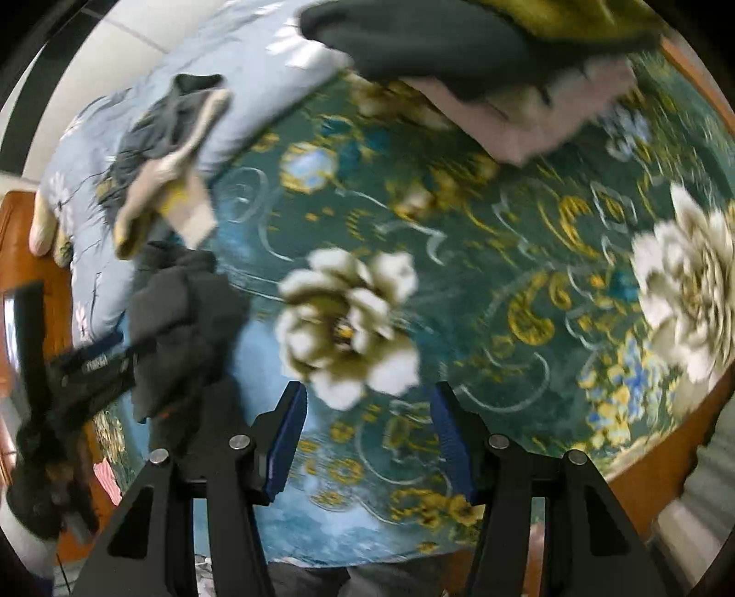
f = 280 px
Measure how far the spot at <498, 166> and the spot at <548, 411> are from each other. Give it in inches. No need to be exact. 9 inches
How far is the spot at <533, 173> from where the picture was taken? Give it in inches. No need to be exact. 8 inches
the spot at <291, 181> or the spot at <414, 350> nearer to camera the spot at <414, 350>
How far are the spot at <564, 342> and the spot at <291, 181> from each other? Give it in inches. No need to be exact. 13 inches
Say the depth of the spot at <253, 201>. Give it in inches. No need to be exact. 13 inches
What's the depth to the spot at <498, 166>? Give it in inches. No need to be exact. 8 inches
